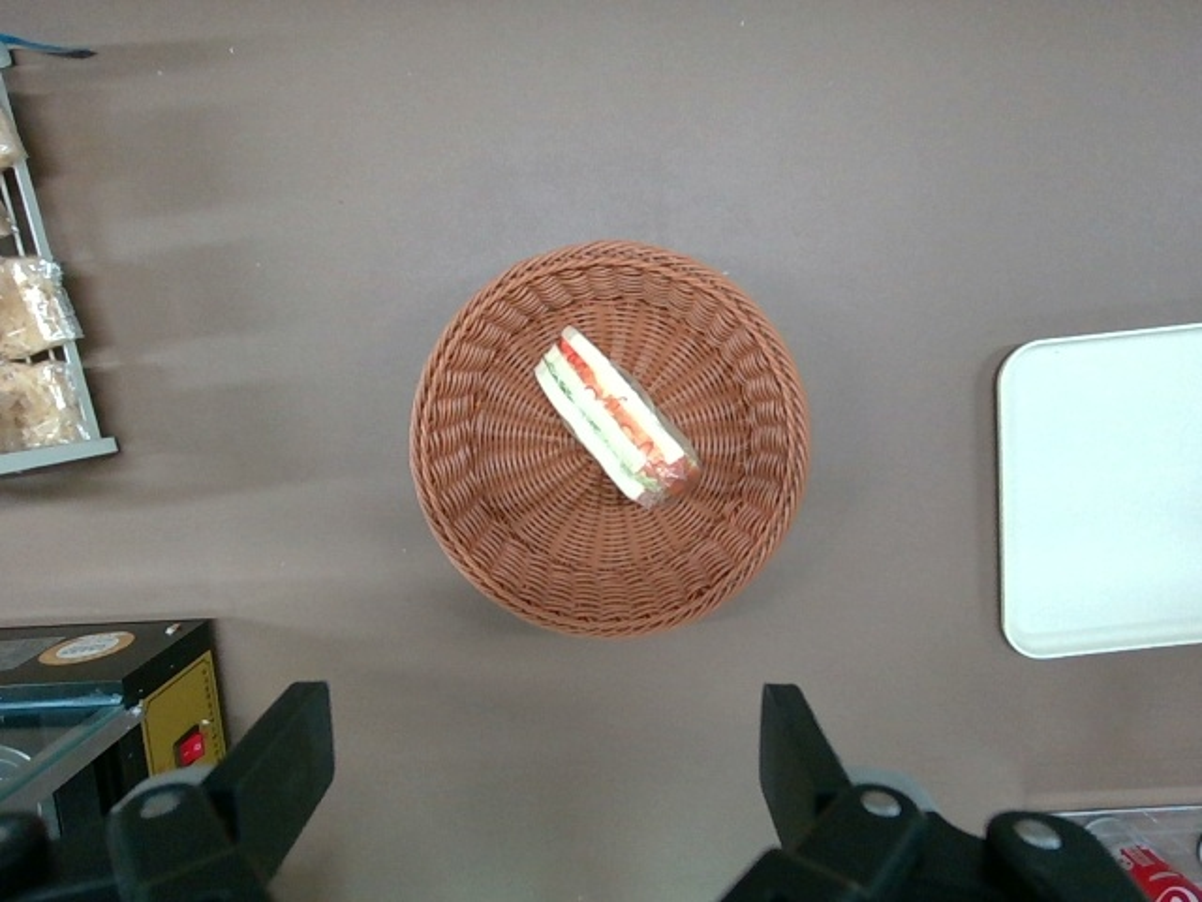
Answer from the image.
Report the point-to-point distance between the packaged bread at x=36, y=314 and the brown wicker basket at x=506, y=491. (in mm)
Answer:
370mm.
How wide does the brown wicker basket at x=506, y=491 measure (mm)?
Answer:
291mm.
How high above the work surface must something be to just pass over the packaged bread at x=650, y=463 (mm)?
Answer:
133mm.
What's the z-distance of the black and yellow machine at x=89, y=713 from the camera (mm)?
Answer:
491mm.
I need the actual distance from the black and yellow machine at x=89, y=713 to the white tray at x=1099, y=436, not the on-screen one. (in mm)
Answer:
781mm.
